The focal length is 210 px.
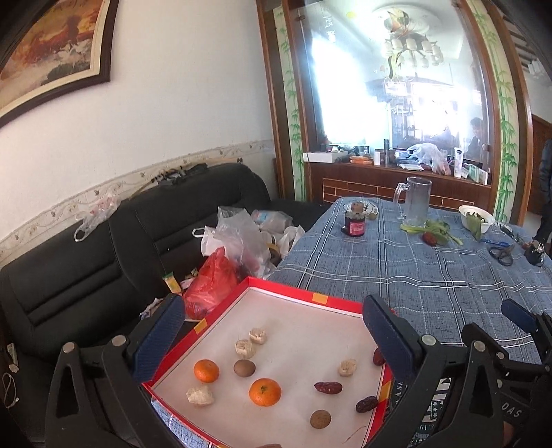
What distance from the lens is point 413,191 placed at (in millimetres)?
496

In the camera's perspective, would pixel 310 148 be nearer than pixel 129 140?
No

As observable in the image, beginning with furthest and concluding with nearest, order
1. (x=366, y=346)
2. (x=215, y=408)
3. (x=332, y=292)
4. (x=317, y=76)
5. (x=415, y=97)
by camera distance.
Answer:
(x=317, y=76), (x=415, y=97), (x=332, y=292), (x=366, y=346), (x=215, y=408)

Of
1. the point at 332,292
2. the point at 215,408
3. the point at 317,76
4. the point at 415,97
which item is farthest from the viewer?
the point at 317,76

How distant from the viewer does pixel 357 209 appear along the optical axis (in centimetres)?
51.5

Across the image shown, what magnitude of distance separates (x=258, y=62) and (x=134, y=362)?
202.9 centimetres

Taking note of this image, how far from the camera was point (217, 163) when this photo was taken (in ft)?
4.518

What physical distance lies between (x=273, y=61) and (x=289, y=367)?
1.736 m

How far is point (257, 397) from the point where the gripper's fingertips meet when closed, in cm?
14.2

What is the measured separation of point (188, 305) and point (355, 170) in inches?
42.86

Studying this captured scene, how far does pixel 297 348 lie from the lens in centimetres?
25.9

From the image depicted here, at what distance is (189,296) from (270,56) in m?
1.621

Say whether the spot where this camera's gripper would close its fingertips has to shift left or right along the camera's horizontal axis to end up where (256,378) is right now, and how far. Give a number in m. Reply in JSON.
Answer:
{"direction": "left", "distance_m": 0.021}

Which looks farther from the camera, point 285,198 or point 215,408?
point 285,198

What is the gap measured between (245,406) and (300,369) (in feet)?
0.278

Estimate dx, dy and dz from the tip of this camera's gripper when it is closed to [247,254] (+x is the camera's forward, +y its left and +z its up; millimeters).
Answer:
(698, 105, -48)

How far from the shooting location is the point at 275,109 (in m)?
1.356

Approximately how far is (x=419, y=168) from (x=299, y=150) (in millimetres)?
888

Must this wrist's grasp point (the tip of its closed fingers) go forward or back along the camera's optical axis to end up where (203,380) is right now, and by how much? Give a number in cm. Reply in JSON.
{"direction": "forward", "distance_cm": 6.5}

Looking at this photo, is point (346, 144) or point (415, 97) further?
point (346, 144)

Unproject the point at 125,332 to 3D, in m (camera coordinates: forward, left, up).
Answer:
(0.672, 0.632, -0.423)

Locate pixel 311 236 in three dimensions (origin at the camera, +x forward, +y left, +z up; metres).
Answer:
(0.552, -0.097, -0.009)

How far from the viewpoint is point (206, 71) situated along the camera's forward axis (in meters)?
1.117

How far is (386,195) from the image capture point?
1.054m

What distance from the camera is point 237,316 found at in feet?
1.045

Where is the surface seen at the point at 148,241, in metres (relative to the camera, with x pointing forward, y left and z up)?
(0.868, 0.581, -0.038)

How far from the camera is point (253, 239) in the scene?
33.80 inches
